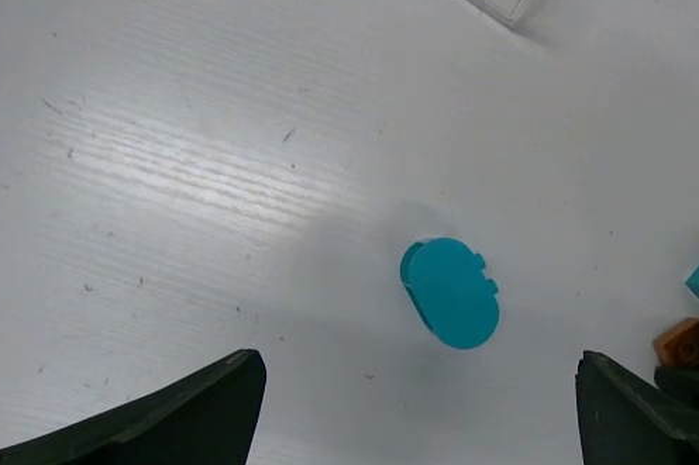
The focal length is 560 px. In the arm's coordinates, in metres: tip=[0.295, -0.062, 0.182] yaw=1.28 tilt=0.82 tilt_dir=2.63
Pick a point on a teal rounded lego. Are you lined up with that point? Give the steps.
Teal rounded lego: at (451, 292)
Where the gripper would land if lowered straight down: (350, 307)
Offset right in the image: about 0.051 m
Offset up in the image: about 0.011 m
Image right, in the arm's axes = (cos(yaw), sin(yaw)) = (cos(1.28), sin(1.28)) = (0.287, 0.958)
Image up, in the arm's axes = (-sin(yaw), cos(yaw)) = (-0.958, 0.287)
Move = offset right * image right + offset up * image up = 0.051 * (0.287, 0.958) + 0.011 * (-0.958, 0.287) = (0.004, 0.052) m
New position = tip + move = (0.295, -0.062) + (0.004, 0.052) = (0.299, -0.010) m
Distance to move = sqrt(0.004^2 + 0.052^2) = 0.052 m
Lined up (within 0.02 m)? 0.052 >= 0.02, so no
